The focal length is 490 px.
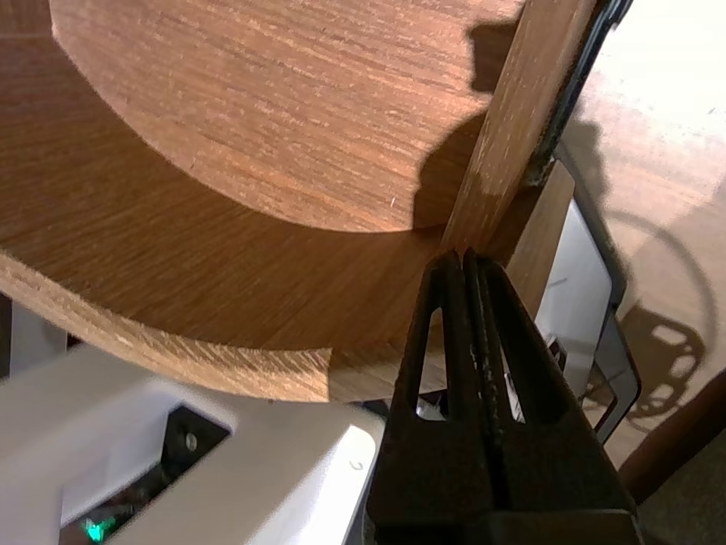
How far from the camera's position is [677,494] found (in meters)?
0.624

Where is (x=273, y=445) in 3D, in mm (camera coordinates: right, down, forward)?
(-48, 93, 266)

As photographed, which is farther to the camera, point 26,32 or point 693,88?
point 693,88

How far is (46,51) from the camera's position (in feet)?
0.821

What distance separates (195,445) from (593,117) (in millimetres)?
568

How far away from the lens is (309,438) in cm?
27.7

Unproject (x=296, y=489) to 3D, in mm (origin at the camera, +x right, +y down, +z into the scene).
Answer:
(-33, 108, 246)

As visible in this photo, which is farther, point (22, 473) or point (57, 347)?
point (57, 347)

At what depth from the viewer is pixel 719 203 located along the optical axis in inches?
22.45

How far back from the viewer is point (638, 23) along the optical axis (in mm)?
507

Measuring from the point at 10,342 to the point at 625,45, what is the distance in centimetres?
66.1

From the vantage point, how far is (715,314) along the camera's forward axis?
632 mm

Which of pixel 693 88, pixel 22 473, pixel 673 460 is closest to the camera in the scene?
pixel 22 473

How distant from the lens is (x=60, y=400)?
258mm

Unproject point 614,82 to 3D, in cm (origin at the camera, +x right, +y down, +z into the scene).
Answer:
(30.0, -22.7, 55.4)

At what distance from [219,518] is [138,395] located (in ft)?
0.319

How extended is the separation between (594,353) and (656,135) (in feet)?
0.952

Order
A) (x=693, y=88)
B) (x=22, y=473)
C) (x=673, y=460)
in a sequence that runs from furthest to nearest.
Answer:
(x=673, y=460) → (x=693, y=88) → (x=22, y=473)

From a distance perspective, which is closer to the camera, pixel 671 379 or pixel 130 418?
pixel 130 418

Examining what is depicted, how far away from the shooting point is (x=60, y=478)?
25.6cm

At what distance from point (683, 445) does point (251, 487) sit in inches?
30.82

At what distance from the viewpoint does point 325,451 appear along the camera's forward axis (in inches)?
10.74

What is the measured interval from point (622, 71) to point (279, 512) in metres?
0.575
